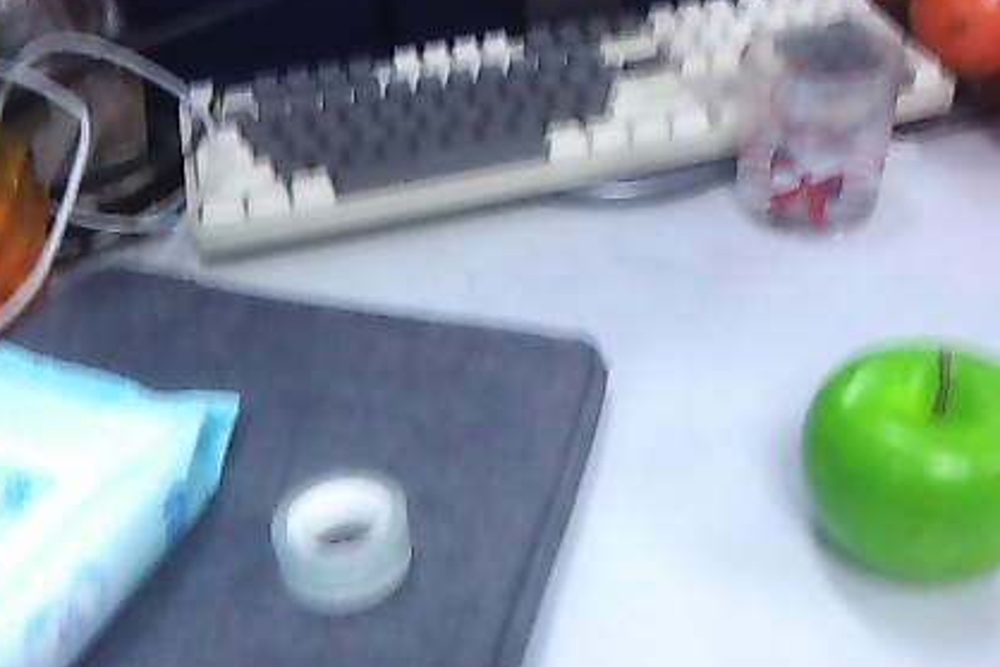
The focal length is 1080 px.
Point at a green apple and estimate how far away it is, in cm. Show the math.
Location: (929, 441)
Opposite edges: (929, 345), (929, 577)
Span in pixels = 577 - 345 = 232 px
Actual span ≈ 7.5 cm
Distance = focal length · actual span / span in pixels = 1080 · 7.5 / 232 = 34.9 cm
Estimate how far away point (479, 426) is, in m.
0.42
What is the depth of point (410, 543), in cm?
36.9
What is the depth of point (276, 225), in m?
0.56
